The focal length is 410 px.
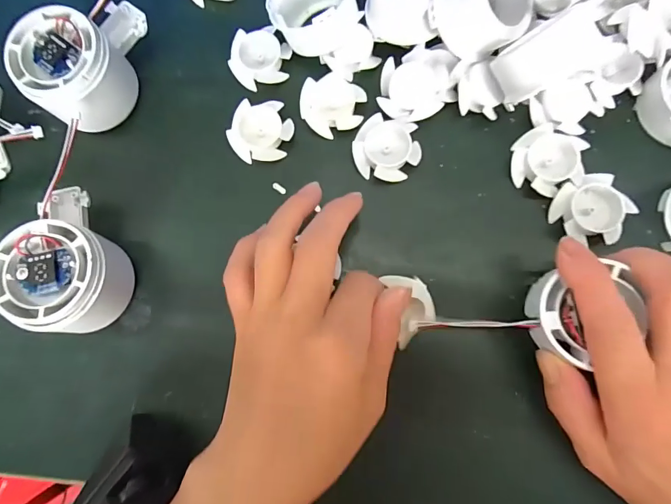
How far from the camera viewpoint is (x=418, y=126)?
0.256 meters

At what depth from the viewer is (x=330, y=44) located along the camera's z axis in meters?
0.269

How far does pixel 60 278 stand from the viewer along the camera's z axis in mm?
205

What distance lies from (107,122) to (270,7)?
12.8 centimetres

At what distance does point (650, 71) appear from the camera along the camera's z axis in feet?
0.842

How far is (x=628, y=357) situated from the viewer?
0.628 ft

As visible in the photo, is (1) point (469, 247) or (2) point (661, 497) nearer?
(2) point (661, 497)

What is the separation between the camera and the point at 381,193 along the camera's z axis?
26.4 centimetres

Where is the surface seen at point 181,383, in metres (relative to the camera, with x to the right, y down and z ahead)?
(-0.094, 0.080, 0.247)

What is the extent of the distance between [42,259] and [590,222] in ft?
1.014

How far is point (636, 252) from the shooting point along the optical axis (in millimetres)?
214

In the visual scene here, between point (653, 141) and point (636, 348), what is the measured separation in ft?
0.470

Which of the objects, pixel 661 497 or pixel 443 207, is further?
pixel 443 207

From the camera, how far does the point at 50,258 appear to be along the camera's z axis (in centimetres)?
20.7

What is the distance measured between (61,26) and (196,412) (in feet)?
0.788

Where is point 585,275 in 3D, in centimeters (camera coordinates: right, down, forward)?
(11.7, 1.1, 20.3)

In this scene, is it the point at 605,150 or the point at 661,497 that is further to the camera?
the point at 605,150

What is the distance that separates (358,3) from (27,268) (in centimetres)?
25.0

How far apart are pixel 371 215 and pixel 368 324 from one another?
0.090m

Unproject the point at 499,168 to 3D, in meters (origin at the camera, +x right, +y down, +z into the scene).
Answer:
(0.102, -0.052, 0.265)

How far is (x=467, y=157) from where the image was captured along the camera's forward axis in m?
0.266
